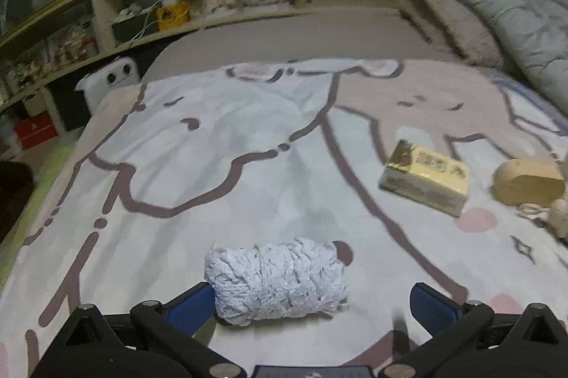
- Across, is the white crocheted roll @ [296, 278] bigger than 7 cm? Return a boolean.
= false
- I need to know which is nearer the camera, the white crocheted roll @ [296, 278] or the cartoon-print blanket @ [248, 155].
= white crocheted roll
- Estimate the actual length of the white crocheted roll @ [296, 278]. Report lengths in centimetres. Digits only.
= 6.5
